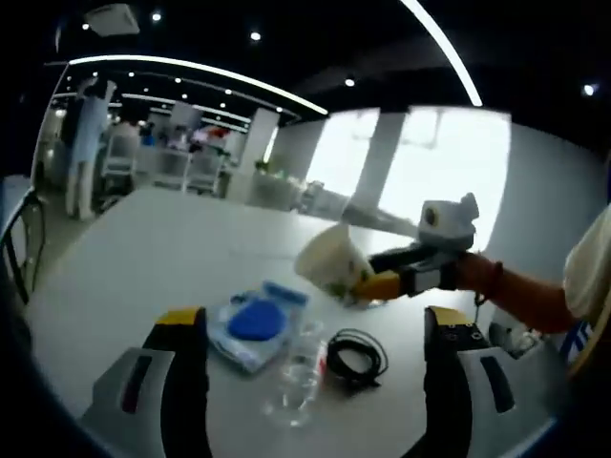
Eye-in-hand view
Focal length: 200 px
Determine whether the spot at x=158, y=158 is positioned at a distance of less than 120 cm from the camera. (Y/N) N
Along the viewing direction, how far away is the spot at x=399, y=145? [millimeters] Approx. 2722 mm
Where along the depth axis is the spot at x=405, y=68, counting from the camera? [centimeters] Approx. 208.6 cm
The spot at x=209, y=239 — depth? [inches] Approx. 21.1 in
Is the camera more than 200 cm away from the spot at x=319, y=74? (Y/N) Y
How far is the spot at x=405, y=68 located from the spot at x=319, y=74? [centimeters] Approx. 162.6 cm
